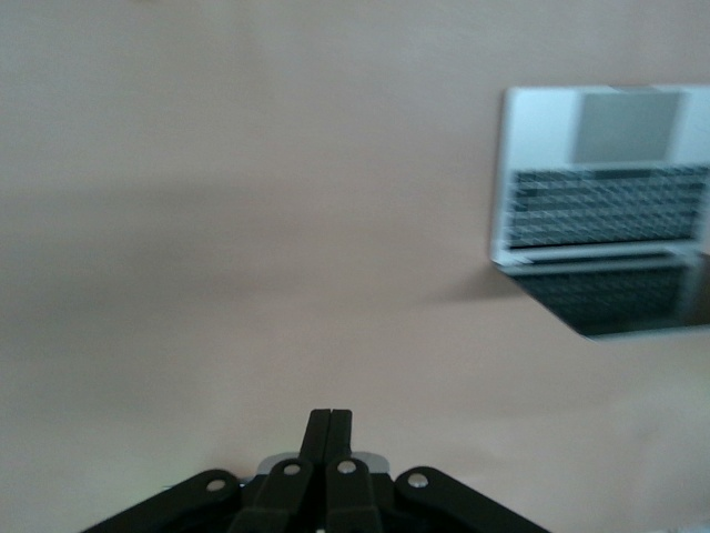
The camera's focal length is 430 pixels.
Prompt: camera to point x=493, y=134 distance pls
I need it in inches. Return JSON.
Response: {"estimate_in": 19.7}

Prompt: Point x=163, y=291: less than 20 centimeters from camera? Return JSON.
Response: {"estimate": false}

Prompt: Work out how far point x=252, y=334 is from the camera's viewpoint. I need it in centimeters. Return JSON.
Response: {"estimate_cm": 56.1}

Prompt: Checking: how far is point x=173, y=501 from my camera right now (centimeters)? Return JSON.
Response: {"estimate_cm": 10.2}

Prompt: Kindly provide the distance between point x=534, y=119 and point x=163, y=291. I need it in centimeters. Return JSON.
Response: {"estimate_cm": 48.6}

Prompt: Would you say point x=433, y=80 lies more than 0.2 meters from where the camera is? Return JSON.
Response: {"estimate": true}

